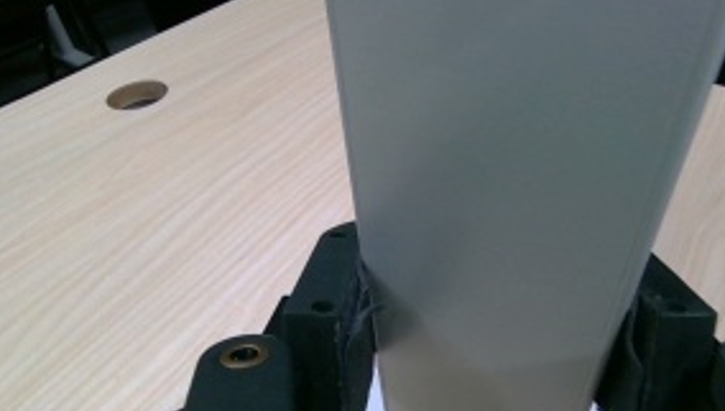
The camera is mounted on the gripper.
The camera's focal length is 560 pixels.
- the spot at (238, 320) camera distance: 11.6 inches
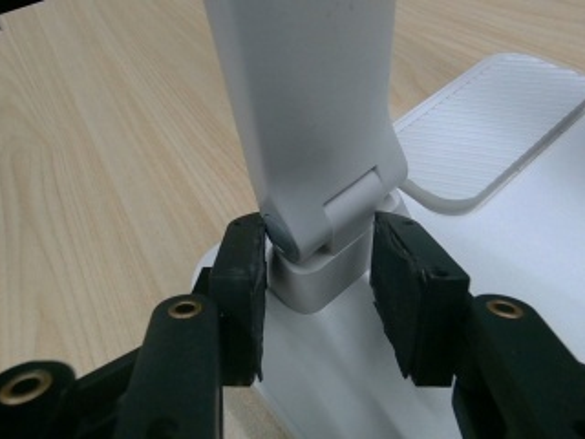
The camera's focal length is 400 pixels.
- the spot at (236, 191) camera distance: 6.4 inches
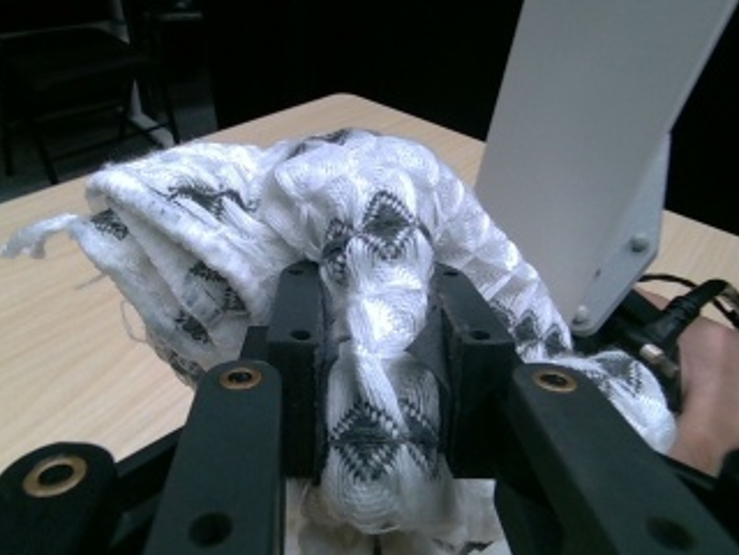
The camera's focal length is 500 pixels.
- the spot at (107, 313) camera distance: 13.4 inches
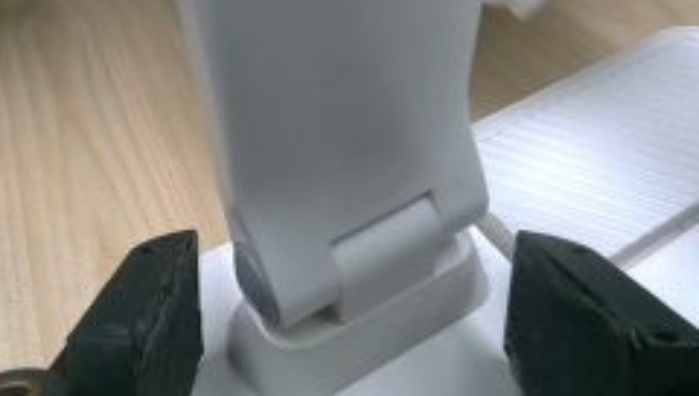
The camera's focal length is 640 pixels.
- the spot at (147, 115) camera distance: 6.9 inches
